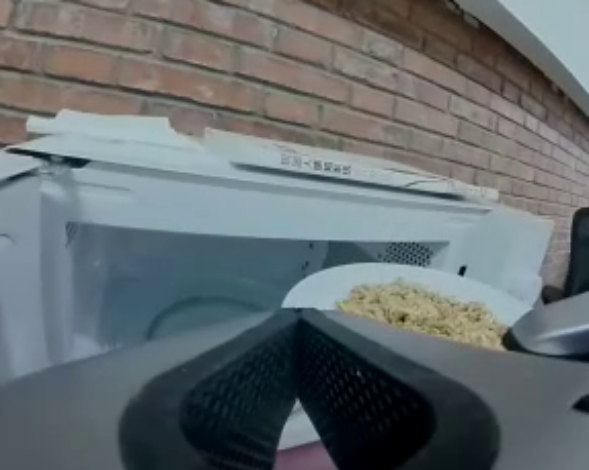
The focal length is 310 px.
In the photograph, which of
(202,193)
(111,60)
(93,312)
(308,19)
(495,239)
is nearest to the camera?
(202,193)

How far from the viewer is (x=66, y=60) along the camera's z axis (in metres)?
0.348

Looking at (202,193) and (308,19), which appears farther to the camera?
(308,19)

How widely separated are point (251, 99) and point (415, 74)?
15.51 inches

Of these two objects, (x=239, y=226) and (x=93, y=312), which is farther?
(x=93, y=312)

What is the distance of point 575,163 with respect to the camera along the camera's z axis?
118.3 centimetres

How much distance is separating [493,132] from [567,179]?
0.788m

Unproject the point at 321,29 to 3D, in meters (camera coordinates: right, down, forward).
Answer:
(0.051, -0.374, 0.485)

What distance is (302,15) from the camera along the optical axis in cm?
46.2

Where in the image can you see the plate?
[321, 288]

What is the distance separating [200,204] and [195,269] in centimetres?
30.3

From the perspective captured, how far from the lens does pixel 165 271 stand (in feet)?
1.366

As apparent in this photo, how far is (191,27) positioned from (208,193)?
40.9 cm

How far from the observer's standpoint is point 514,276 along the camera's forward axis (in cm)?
26.8

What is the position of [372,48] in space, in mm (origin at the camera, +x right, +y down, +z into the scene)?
(163, -373, 541)

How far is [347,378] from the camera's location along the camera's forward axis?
9.1cm

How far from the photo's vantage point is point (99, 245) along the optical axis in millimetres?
356

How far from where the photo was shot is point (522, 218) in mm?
251
